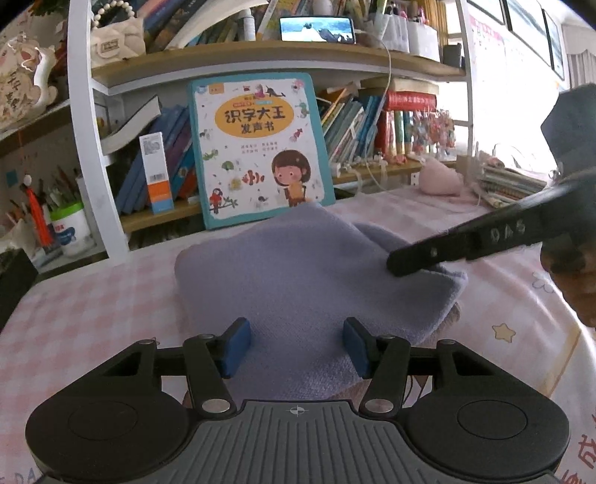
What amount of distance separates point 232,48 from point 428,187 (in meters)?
0.477

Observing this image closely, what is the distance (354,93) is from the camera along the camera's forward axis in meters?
0.585

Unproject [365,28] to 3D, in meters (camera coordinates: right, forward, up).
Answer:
(0.145, 0.440, 0.495)

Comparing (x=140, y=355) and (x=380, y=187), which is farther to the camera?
(x=380, y=187)

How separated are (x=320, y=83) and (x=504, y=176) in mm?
507

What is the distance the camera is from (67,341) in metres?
0.227

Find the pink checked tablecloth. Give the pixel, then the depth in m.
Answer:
[86,309], 0.280 m

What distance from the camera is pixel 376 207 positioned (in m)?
0.482

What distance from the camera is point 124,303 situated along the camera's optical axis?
0.289 m

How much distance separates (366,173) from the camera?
22.93 inches

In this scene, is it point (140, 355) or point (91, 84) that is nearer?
point (140, 355)

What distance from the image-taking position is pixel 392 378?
0.071 m

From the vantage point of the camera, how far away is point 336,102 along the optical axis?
1.778 ft

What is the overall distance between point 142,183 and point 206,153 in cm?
14.9

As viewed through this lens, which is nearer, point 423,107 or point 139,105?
point 139,105

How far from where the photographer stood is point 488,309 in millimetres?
228

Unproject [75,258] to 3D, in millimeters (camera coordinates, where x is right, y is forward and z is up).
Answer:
(-451, 428, -2)

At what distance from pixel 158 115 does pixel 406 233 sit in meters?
0.458
